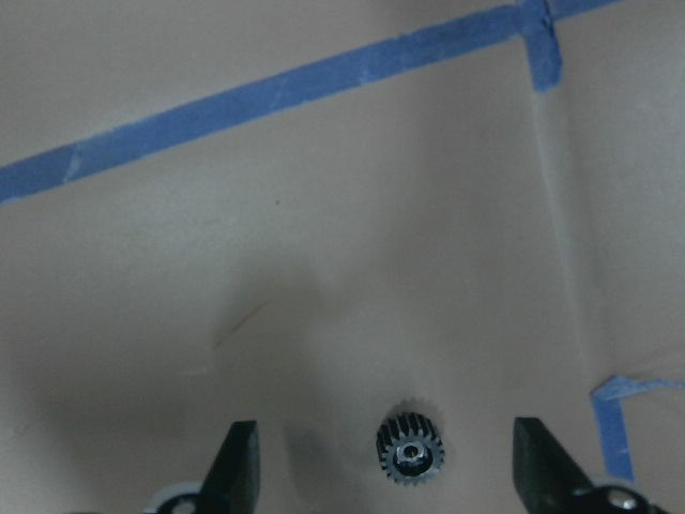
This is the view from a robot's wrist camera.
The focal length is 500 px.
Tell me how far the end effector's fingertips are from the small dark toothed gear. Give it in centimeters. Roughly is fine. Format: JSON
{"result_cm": 1}
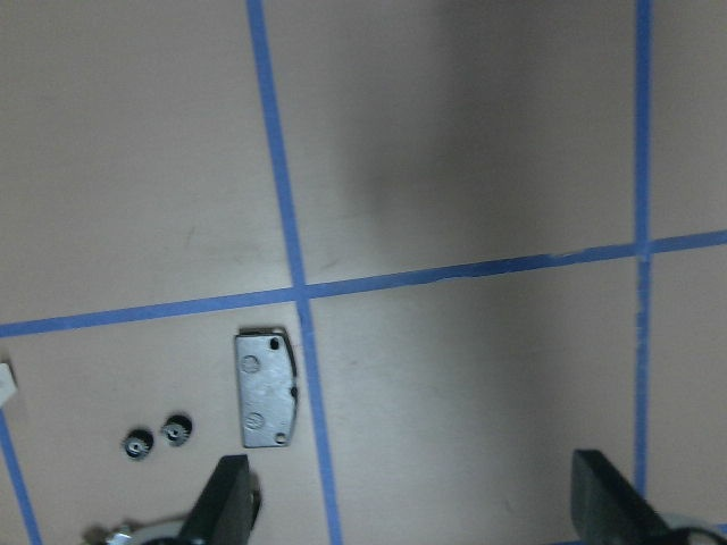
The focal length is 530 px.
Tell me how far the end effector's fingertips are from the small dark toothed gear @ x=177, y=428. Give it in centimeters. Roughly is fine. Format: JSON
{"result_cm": 29}
